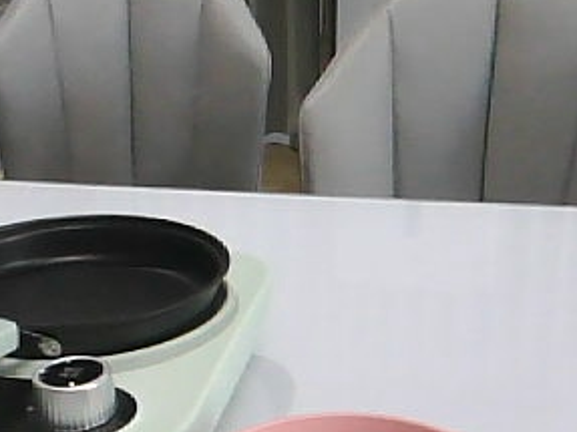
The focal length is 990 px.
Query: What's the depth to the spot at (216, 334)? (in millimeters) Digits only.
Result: 492
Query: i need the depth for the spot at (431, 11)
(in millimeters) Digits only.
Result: 1344
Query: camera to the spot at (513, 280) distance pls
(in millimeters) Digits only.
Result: 717
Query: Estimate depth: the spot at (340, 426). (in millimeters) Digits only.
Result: 409
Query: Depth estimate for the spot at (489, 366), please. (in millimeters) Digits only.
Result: 585
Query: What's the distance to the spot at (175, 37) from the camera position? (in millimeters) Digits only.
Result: 1792
